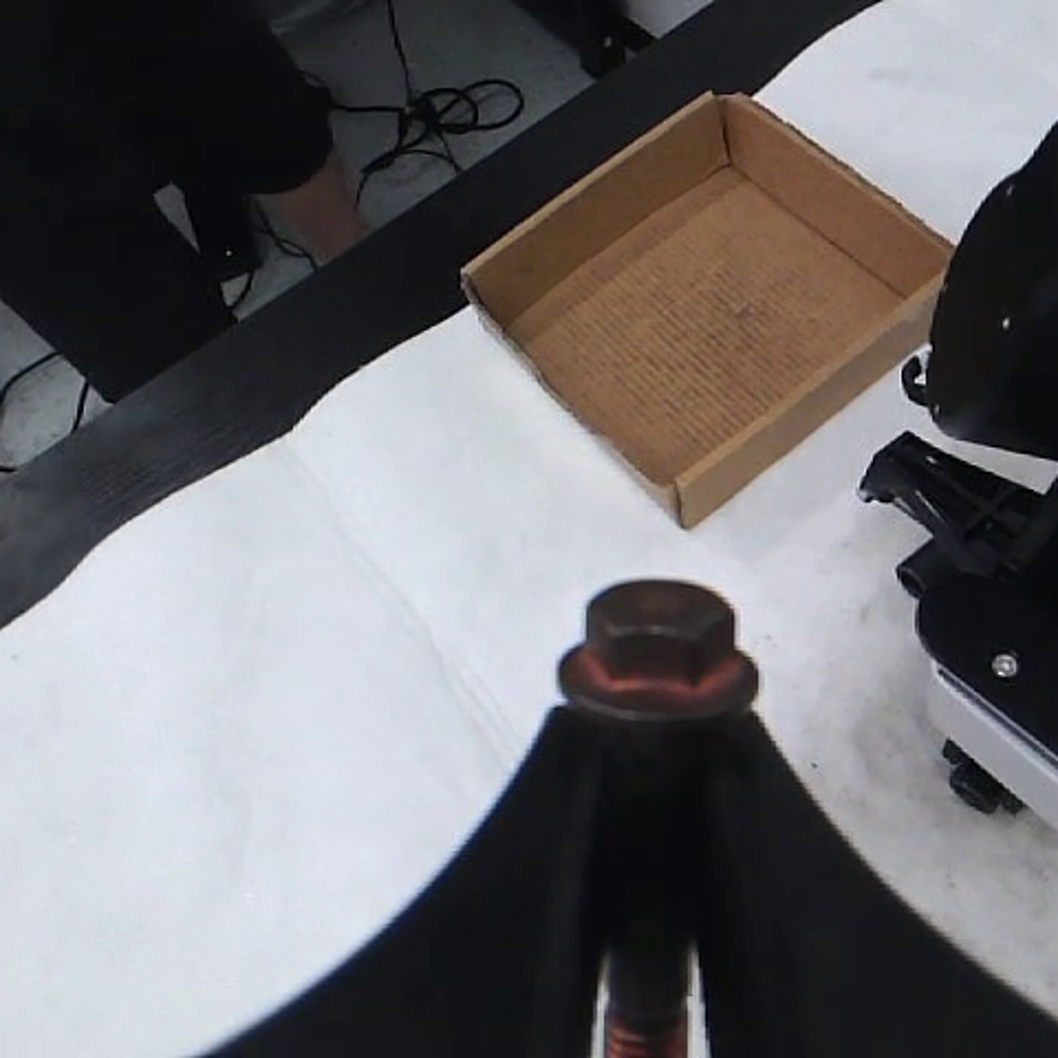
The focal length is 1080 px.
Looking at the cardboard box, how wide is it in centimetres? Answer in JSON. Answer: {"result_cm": 16.3}
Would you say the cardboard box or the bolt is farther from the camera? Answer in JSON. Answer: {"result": "cardboard box"}
